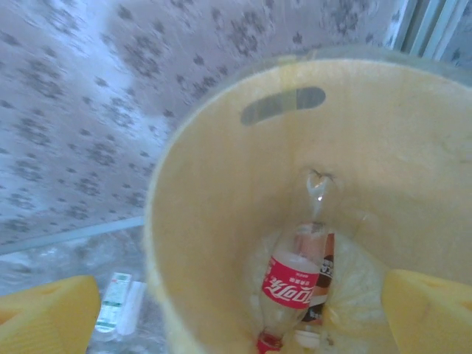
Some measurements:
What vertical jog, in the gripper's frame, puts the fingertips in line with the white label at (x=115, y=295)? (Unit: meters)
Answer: Down 0.25 meters
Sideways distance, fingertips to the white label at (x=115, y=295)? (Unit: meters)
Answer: Left 0.17 meters
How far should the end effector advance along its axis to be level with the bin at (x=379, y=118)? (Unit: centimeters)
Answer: Roughly 20 centimeters
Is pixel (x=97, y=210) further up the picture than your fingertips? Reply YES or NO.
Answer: YES
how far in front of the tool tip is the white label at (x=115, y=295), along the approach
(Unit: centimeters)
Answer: Roughly 22 centimeters
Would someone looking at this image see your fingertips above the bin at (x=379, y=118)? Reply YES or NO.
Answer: NO
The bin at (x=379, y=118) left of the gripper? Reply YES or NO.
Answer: NO
